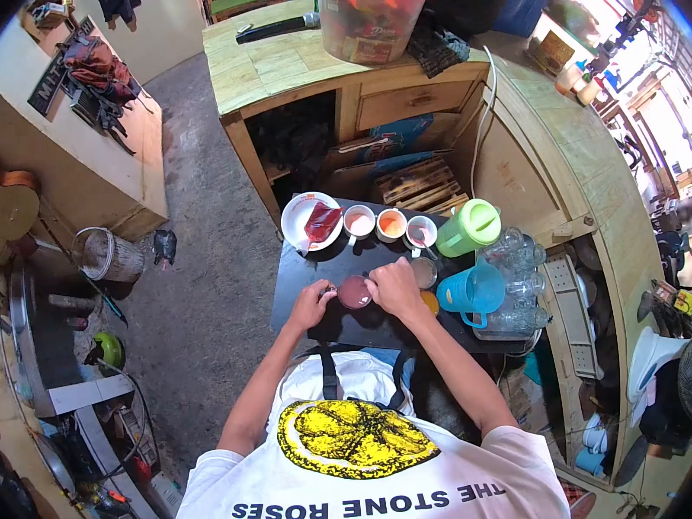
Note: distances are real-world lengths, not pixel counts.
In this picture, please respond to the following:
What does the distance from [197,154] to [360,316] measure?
1.617 m

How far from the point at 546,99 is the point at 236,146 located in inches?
36.52

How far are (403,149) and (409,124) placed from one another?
0.523ft

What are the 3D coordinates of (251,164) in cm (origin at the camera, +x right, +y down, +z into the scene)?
(-25.9, -26.1, 66.4)

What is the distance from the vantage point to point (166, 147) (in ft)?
4.962

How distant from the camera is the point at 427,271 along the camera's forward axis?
2.085 feet

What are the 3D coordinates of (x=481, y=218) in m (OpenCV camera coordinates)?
(0.308, -0.094, 0.545)

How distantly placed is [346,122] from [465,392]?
27.72 inches

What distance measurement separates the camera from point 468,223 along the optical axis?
546mm

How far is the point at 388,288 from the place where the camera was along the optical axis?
1.525 ft

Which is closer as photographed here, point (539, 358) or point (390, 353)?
point (390, 353)

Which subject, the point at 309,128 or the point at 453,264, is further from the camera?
the point at 453,264

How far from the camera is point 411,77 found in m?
0.565

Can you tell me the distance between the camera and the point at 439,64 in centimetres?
52.0

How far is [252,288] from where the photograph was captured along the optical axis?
4.533 ft

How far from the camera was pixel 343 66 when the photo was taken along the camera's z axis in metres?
0.501

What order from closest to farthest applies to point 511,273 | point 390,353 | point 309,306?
point 309,306 < point 390,353 < point 511,273

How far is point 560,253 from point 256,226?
145.5 centimetres

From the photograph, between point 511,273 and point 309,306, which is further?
point 511,273

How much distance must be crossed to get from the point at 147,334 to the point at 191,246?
633 millimetres

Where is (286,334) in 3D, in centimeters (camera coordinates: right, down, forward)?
(-12.1, 15.3, 51.9)

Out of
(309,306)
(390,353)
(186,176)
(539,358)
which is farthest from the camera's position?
(186,176)

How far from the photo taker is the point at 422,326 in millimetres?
436
